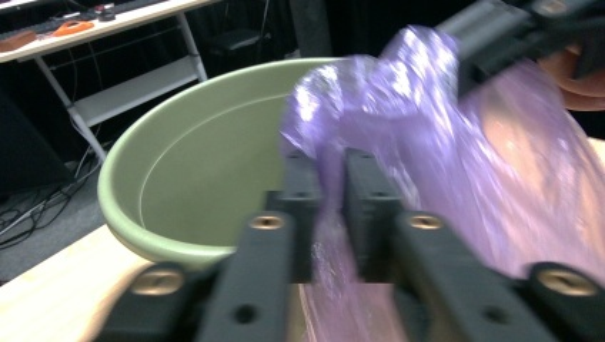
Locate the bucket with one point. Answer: (177, 164)
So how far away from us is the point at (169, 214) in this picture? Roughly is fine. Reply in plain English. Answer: Maybe 23 cm.
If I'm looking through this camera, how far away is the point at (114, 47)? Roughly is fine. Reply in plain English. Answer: That's 173 cm.
